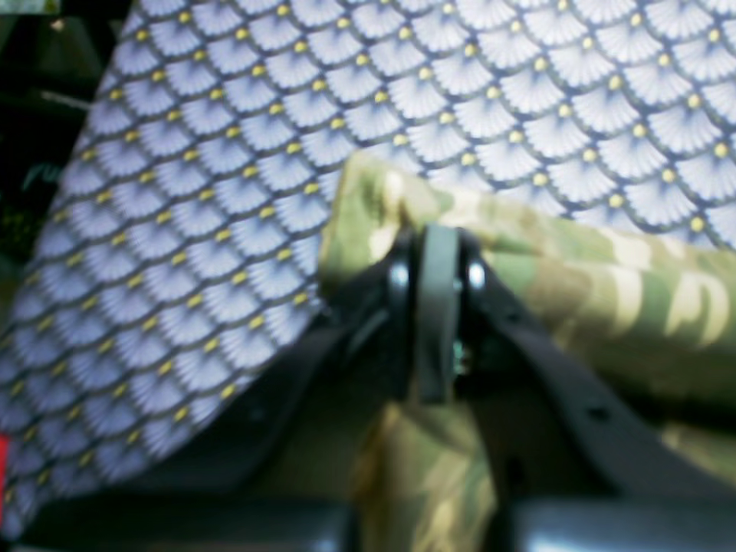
how far between pixel (507, 110) and pixel (675, 226)
[mm] Answer in JSON. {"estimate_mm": 105}
How far away from the viewer does pixel (507, 110) sit? [mm] Answer in JSON. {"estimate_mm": 218}
What is the distance between the camera and pixel (307, 307)? [mm] Answer in JSON. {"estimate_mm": 227}
Please report the distance between the lens and pixel (115, 405). [mm] Answer in JSON. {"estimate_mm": 248}
Would you say pixel (149, 121) is behind pixel (675, 226), depth-wise, from the camera's view? Answer in JSON. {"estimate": true}
